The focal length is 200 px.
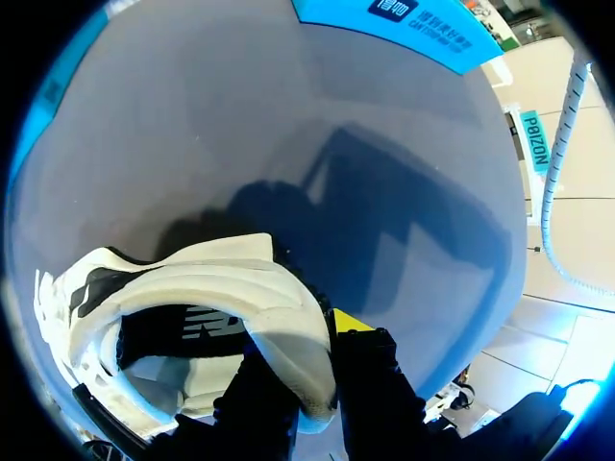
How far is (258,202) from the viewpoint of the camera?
15.2 cm

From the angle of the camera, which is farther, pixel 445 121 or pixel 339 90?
pixel 445 121

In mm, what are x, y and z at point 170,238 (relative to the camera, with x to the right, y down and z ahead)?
(-120, 2, 129)

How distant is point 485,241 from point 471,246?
60 mm

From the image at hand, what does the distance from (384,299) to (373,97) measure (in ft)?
0.724

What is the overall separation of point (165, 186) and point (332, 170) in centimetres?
14.4

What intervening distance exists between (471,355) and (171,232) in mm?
552

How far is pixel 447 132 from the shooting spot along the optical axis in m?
0.224

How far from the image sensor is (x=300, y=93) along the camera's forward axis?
156 millimetres

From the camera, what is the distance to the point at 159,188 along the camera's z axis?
12.3 cm

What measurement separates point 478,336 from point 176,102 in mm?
604

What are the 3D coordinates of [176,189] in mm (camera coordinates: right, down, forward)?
(-115, -37, 129)

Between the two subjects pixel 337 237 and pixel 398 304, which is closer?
pixel 337 237

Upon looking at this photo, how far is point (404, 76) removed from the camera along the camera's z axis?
0.197 m

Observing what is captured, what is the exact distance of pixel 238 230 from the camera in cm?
14.8

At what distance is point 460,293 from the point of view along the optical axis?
247mm

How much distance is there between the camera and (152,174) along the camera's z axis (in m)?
0.119

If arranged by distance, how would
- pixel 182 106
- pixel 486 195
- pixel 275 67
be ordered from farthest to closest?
1. pixel 486 195
2. pixel 275 67
3. pixel 182 106

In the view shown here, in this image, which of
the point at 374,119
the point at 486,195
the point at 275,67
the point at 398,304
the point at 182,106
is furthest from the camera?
the point at 486,195

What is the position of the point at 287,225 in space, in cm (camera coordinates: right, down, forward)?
(-2.6, -0.9, 16.0)

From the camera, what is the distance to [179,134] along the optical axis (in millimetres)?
124

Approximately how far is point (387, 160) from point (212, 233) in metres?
0.176

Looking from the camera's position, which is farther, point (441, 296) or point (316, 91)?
point (441, 296)
